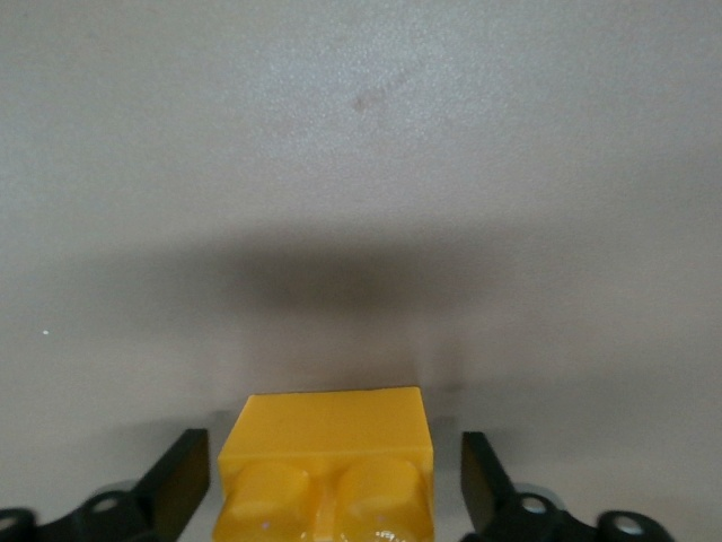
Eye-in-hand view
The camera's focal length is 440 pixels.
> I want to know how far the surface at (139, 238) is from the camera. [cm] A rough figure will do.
14
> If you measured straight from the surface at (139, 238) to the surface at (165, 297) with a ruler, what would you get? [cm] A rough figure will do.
2
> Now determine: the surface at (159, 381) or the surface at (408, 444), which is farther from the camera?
surface at (159, 381)
